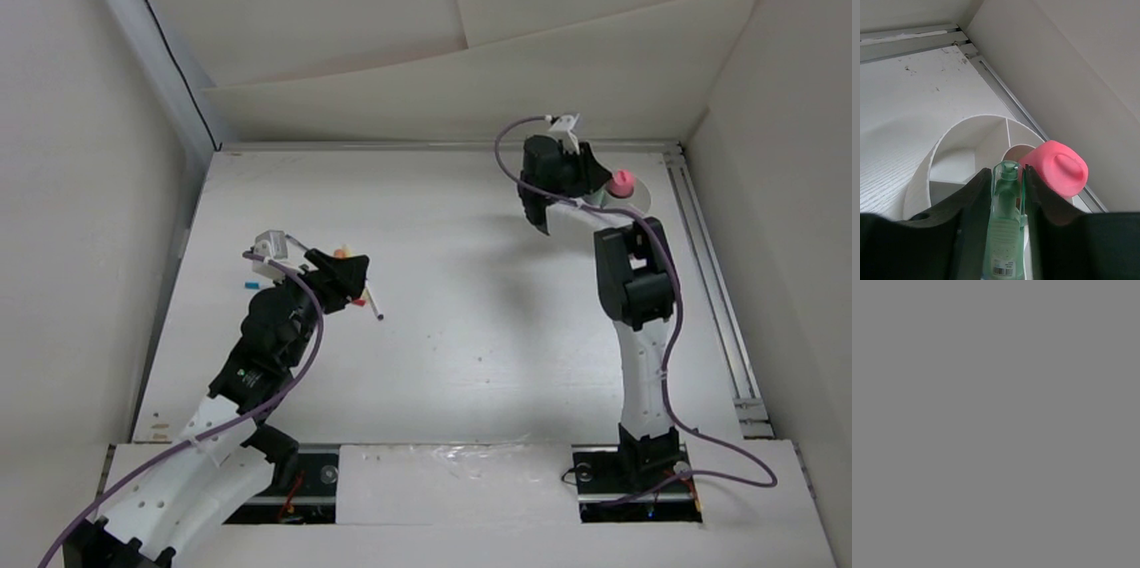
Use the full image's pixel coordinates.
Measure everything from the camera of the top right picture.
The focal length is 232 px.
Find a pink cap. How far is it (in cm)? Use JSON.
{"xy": [1059, 169], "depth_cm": 15.1}
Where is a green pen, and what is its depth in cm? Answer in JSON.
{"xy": [1005, 233], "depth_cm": 12.5}
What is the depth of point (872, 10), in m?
0.28
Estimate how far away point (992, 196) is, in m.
0.13
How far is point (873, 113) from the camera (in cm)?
24.9
